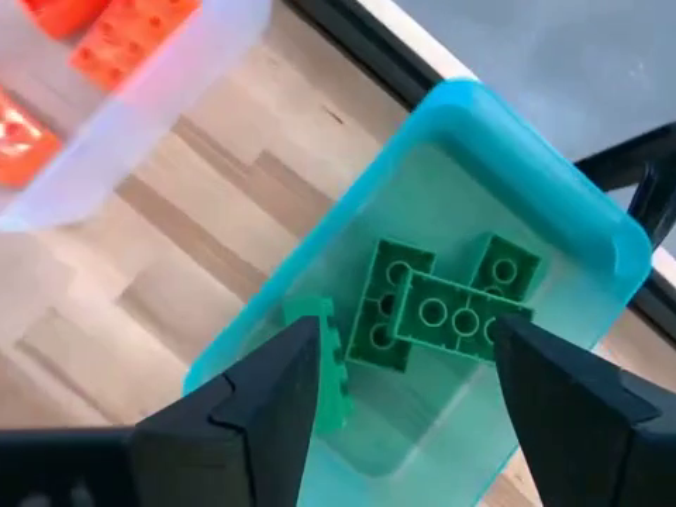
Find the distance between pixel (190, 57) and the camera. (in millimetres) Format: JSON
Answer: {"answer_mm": 208}
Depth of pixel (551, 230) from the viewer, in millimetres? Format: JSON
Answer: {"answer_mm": 247}
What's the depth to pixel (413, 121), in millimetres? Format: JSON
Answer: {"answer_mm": 194}
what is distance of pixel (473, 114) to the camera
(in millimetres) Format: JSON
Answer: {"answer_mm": 212}
